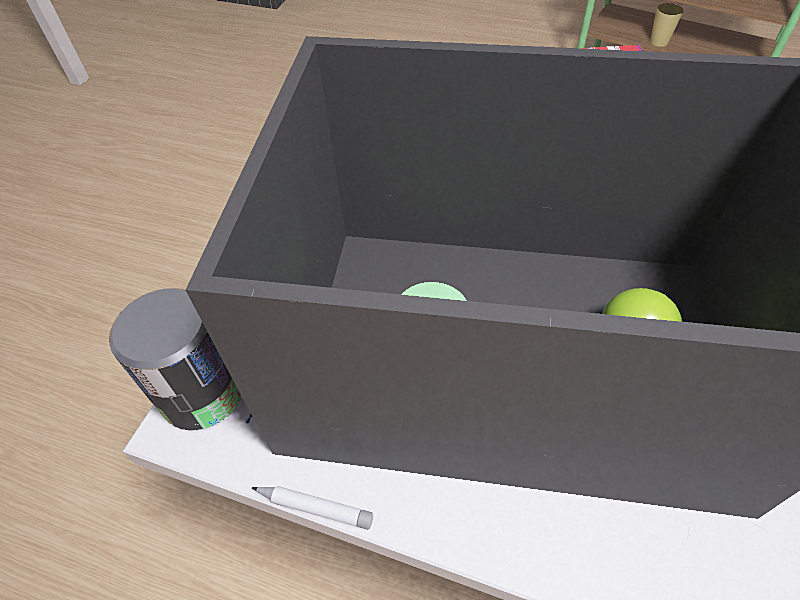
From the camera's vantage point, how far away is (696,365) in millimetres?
291

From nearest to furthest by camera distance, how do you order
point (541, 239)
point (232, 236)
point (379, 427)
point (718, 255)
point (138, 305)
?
point (232, 236), point (379, 427), point (138, 305), point (718, 255), point (541, 239)

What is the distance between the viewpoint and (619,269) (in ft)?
1.92

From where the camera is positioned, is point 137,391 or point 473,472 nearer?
point 473,472

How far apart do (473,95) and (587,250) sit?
0.21m

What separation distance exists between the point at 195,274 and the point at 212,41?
221.3 centimetres

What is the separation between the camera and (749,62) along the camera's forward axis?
417 mm

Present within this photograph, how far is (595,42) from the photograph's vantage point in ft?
6.74

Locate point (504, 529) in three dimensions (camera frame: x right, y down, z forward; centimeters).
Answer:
(7.9, 17.4, 43.8)

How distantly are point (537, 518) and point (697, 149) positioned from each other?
12.80 inches

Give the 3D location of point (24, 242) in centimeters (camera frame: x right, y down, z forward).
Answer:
(-103.0, -15.8, 158.6)

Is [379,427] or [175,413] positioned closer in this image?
[379,427]

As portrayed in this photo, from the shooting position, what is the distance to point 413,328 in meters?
0.30

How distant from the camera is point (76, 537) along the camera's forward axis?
1101mm

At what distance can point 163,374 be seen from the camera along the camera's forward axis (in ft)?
1.37

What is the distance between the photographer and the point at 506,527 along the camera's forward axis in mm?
439

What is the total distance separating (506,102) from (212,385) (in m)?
0.33
